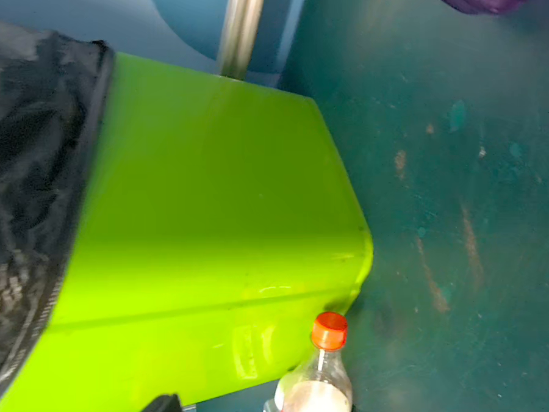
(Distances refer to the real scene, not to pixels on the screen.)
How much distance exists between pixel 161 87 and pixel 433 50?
240 mm

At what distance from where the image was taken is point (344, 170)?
0.404 meters

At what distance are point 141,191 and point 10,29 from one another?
153 mm

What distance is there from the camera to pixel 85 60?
1.245 ft

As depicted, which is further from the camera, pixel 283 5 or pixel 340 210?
pixel 283 5

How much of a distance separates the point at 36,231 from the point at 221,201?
11.2cm

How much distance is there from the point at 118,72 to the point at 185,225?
0.522 feet

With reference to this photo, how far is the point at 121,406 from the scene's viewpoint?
391 millimetres

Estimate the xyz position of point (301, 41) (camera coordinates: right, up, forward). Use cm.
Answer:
(3.7, 19.7, 51.5)

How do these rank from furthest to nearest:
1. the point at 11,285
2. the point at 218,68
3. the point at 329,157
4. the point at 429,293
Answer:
the point at 218,68, the point at 329,157, the point at 429,293, the point at 11,285

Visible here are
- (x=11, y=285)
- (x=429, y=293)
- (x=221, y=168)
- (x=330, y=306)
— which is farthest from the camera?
(x=330, y=306)

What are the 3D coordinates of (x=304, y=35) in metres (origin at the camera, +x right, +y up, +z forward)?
(0.040, 0.200, 0.506)

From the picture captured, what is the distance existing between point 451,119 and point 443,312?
12.6 centimetres

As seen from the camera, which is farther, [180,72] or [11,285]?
[180,72]

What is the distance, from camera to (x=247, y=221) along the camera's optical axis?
32.7 cm

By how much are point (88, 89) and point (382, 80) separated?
0.235 metres

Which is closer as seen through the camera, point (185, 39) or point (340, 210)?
point (340, 210)

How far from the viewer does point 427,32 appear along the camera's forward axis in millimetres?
290

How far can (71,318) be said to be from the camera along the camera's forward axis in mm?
282

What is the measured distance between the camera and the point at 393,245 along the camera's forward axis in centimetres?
32.7

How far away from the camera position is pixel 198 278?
0.995ft

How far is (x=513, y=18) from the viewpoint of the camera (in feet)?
0.709

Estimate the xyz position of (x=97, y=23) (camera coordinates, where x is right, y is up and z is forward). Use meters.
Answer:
(-0.188, 0.192, 0.500)
